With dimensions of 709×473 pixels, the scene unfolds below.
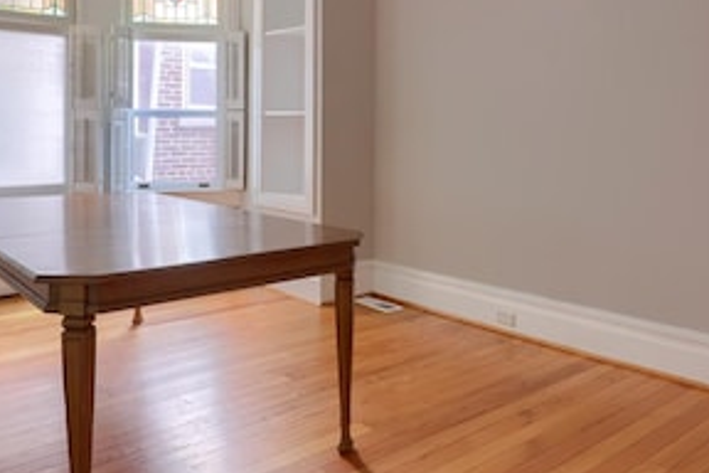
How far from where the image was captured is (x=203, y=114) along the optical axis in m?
5.00

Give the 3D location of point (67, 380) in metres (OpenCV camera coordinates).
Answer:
(-0.74, 0.36, 1.86)

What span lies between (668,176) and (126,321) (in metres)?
2.98

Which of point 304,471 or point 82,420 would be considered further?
point 304,471

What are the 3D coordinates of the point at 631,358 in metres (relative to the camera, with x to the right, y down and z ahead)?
(1.28, 0.54, 3.26)

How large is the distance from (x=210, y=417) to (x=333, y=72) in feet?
7.48

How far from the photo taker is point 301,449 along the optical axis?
2.49 m

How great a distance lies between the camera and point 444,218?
13.4 ft

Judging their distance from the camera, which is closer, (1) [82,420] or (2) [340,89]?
(1) [82,420]

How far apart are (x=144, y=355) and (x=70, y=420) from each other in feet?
5.23

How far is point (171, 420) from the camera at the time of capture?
2740 mm

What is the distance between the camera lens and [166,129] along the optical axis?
16.1 ft

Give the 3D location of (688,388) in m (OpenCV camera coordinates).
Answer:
(1.42, 0.62, 3.02)

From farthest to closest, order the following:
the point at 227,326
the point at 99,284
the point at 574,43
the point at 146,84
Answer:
the point at 146,84
the point at 227,326
the point at 574,43
the point at 99,284

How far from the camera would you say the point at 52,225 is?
2629 mm

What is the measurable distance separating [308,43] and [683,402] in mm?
2793

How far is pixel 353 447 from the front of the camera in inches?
97.7

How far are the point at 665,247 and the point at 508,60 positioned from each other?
4.08 feet

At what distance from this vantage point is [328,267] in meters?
2.31

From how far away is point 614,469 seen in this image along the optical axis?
236 cm

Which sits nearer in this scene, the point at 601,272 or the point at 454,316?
the point at 601,272

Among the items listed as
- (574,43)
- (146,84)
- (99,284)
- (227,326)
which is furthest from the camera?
(146,84)

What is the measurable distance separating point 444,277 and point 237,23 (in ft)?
7.81
